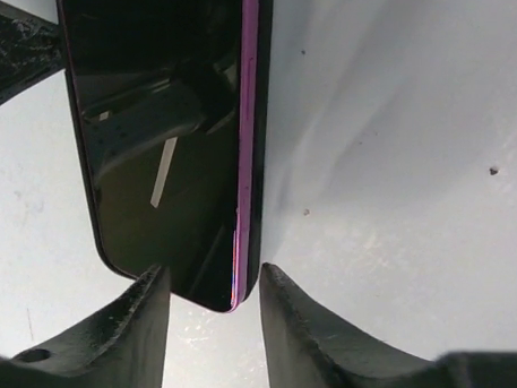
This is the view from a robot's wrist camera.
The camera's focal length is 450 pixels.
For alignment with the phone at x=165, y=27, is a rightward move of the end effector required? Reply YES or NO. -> NO
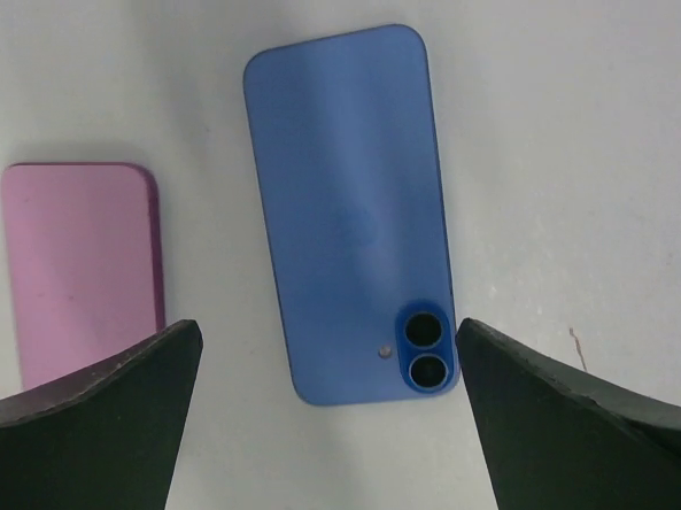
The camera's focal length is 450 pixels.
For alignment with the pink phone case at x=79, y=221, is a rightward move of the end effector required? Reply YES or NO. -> NO
